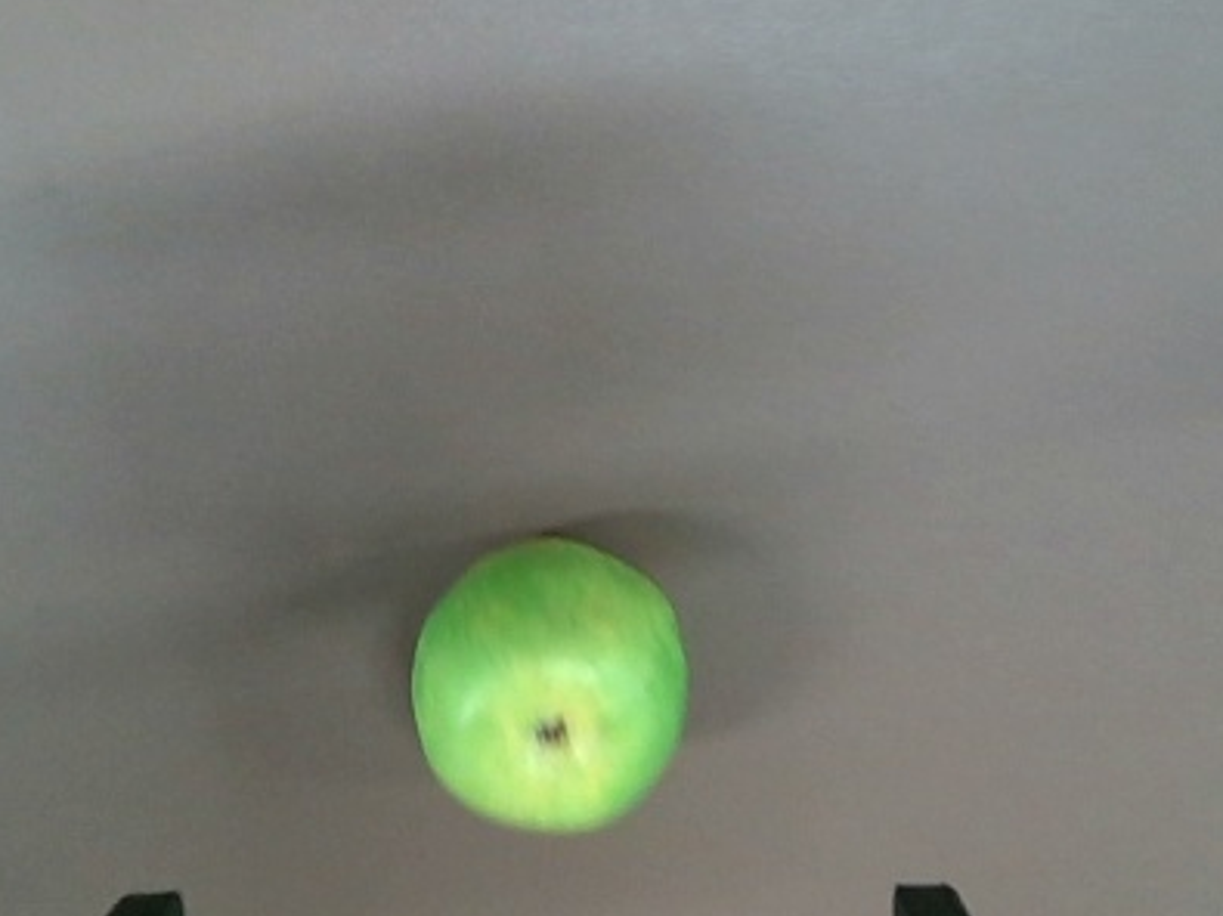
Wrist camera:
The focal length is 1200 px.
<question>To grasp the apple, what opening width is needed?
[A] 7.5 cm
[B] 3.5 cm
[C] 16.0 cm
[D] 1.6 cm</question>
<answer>A</answer>
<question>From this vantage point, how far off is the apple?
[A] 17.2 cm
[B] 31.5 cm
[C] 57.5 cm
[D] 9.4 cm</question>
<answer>B</answer>
